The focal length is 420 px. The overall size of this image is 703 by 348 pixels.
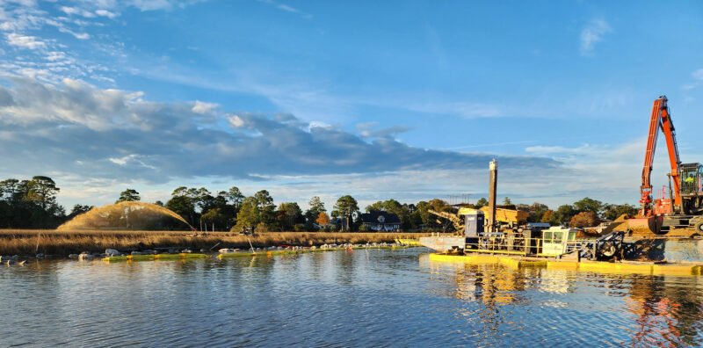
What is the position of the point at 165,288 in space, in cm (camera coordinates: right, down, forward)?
(-1341, 828, 3036)

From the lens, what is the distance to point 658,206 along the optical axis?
61.9 meters

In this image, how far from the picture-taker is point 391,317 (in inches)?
869

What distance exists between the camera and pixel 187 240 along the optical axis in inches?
2694

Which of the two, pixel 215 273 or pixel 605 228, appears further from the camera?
pixel 605 228

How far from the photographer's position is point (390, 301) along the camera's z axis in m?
26.5

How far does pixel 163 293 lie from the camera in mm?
28219

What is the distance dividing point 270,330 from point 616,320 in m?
17.4

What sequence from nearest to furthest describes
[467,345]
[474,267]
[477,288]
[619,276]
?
[467,345] < [477,288] < [619,276] < [474,267]

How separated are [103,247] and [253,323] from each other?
1877 inches

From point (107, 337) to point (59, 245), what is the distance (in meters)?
46.2

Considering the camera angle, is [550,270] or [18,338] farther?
[550,270]

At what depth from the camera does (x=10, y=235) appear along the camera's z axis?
56.9 meters

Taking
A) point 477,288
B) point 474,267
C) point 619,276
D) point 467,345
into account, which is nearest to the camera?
point 467,345

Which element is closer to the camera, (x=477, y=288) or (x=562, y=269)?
(x=477, y=288)

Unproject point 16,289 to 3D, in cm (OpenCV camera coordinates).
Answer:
(-2311, 797, 2900)

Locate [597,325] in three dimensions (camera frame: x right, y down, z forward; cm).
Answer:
(1201, 739, 2050)

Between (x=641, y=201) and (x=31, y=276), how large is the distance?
77.6 metres

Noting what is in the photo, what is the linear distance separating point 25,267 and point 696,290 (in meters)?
57.3

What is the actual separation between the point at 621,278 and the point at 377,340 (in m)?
28.6

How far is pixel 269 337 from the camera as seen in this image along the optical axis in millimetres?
18172

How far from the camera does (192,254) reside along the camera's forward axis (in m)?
55.4

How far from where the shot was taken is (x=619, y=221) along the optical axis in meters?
68.2
